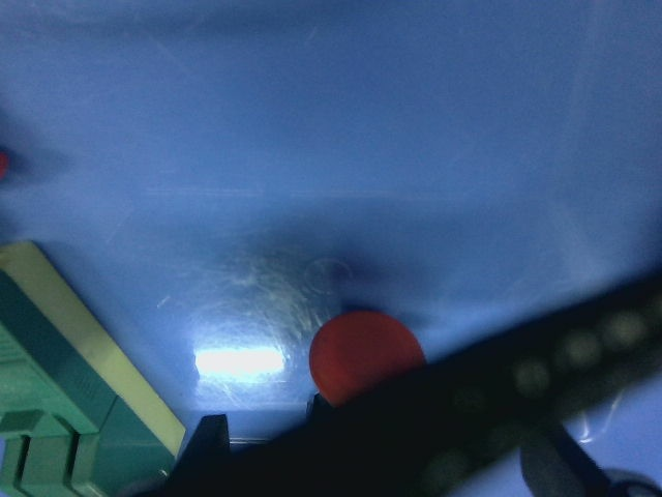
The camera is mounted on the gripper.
Q: The point at 23,17 closer than the point at 3,385? Yes or no?
A: yes
Q: Which of the point at 23,464 or the point at 324,150 is the shorter distance from the camera?
A: the point at 324,150
Q: camera to the point at 557,119 distance pls
A: 118 millimetres
Q: Estimate the true distance between the point at 453,167 and the point at 23,464.
A: 178 millimetres
Q: What depth does the camera see the point at 453,167 at?
A: 129 millimetres
Q: From the camera, how far is the point at 629,185?
A: 129 millimetres
